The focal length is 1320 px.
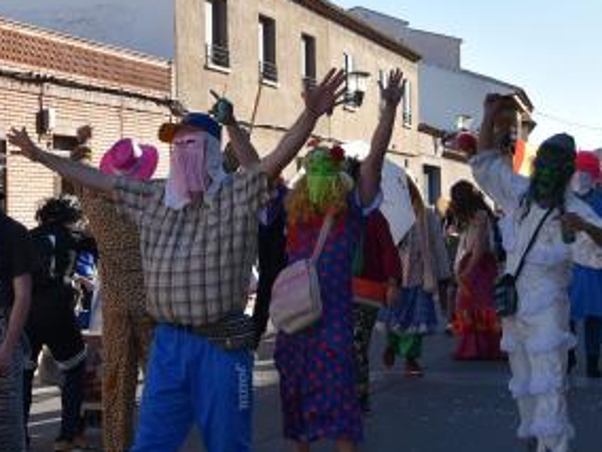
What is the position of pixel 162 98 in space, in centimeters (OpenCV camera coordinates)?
(-230, -211, 2183)

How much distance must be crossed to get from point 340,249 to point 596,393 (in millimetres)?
4689

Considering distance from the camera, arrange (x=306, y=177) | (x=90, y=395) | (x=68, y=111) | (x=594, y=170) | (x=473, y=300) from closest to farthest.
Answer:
(x=306, y=177), (x=90, y=395), (x=594, y=170), (x=473, y=300), (x=68, y=111)

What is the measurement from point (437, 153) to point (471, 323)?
29990 mm

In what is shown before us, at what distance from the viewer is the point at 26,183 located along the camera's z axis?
17.9 metres

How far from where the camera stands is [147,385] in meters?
4.97

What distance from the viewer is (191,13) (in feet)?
76.2

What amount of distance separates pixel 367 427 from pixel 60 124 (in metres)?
10.8

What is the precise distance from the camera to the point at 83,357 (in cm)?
797

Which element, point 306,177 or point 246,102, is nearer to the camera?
point 306,177

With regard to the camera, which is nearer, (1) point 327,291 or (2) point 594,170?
(1) point 327,291

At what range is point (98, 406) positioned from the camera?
8668 mm

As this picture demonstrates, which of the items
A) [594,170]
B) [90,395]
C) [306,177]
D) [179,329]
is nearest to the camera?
[179,329]

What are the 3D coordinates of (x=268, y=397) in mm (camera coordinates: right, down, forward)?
(-263, 1364, 10573)

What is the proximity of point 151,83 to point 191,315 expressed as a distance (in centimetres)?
1704

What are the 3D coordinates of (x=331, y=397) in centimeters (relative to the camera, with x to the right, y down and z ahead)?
(15, 84, 653)

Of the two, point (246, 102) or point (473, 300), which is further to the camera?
point (246, 102)

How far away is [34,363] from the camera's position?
26.7ft

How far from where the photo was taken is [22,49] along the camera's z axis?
17799 millimetres

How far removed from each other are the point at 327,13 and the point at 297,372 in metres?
24.5

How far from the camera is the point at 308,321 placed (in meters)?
5.94

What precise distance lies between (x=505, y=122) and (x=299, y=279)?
4.95 feet

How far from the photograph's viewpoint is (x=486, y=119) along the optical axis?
6.68 metres
